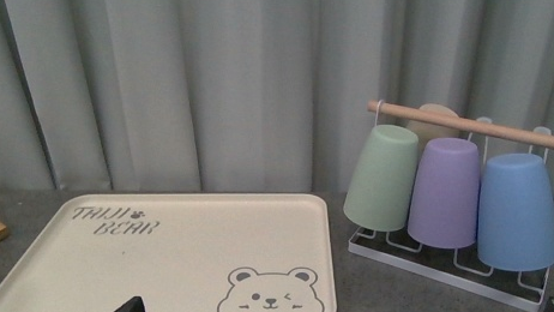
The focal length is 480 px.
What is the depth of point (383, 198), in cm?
55.4
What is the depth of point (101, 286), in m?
0.570
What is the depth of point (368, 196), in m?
0.561
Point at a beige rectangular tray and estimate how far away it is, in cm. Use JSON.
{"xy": [216, 262], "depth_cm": 61.0}
